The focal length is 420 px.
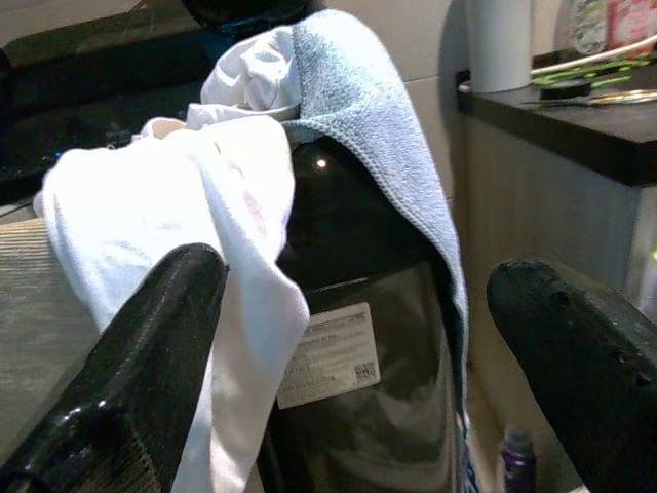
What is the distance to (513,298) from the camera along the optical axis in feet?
0.301

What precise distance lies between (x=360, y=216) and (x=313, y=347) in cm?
7.4

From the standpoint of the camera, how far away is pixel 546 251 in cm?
55.9

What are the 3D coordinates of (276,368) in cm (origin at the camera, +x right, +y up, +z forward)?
(-2.0, -5.3, 17.1)

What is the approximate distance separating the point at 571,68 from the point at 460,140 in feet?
0.750

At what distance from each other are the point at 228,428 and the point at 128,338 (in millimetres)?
117

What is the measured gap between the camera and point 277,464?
0.247m

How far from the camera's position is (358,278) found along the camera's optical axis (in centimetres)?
20.8

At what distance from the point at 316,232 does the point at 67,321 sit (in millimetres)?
120

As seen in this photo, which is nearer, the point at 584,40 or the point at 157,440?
the point at 157,440

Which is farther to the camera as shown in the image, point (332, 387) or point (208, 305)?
point (332, 387)

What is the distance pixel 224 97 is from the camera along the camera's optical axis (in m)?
0.284

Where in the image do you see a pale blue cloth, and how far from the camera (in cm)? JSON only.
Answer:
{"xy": [364, 112], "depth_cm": 19.4}

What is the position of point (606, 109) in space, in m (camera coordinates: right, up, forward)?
(0.328, 0.153, 0.481)

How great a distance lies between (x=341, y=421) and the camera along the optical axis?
244 mm

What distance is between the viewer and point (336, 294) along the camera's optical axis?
20.8 cm

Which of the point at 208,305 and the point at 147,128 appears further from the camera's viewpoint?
the point at 147,128

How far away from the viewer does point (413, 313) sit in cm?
22.7
